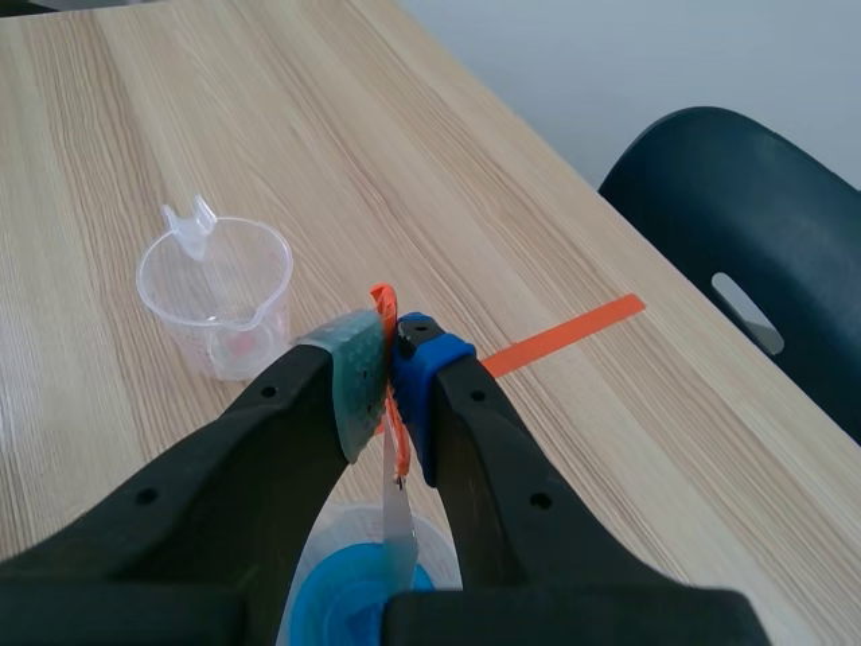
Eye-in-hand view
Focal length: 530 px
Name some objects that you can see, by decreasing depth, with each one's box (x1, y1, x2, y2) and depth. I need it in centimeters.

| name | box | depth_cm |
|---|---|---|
| dark green chair | [600, 108, 861, 441] | 56.2 |
| orange strip | [483, 295, 644, 378] | 44.6 |
| clear plastic cup | [136, 196, 293, 380] | 40.7 |

